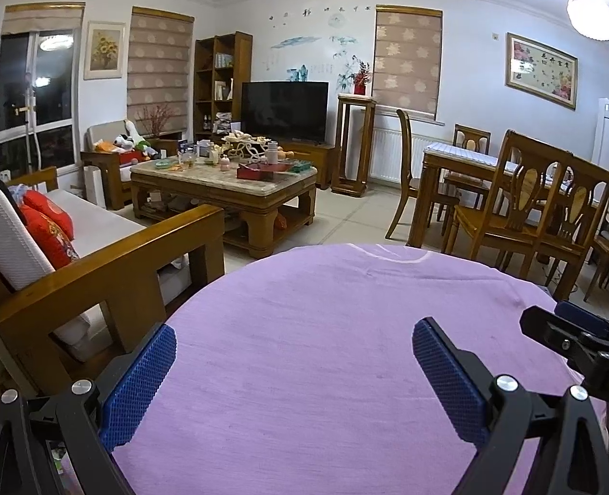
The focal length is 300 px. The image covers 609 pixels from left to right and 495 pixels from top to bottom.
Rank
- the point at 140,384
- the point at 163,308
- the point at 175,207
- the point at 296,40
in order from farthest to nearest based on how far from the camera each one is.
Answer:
1. the point at 296,40
2. the point at 175,207
3. the point at 163,308
4. the point at 140,384

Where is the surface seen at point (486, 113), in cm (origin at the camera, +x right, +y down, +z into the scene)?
(211.0, -152.3, 269.5)

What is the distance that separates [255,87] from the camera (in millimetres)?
3408

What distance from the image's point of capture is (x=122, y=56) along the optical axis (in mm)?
2559

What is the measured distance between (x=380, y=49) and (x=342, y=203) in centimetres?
199.6

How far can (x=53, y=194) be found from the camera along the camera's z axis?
1779 mm

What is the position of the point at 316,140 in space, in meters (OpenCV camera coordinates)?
(0.149, -1.257, 3.330)

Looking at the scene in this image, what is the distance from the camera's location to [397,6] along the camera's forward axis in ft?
8.443

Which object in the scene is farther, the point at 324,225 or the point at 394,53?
the point at 394,53

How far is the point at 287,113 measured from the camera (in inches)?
132.07

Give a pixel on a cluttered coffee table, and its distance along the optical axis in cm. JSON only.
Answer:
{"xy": [223, 184], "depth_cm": 177.2}

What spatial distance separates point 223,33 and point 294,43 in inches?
50.92

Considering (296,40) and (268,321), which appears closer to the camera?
(268,321)

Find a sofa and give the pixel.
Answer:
(74,256)

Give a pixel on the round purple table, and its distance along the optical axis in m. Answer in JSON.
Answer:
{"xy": [325, 376], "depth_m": 0.267}

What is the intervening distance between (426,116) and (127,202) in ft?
11.204

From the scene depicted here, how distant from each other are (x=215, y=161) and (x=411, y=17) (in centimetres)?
288.4

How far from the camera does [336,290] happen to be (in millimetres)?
395

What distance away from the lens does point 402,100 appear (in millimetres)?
3095

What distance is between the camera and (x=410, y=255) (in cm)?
49.3
